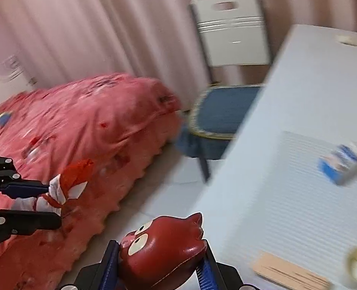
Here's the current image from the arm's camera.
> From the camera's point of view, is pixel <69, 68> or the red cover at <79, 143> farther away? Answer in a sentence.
The farther one is pixel <69, 68>.
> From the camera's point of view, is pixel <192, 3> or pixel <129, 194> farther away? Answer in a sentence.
The farther one is pixel <129, 194>.
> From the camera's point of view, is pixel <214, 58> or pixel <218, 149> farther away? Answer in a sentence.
The farther one is pixel <214, 58>.
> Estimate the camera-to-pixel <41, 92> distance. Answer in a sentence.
It's 7.2 feet away.
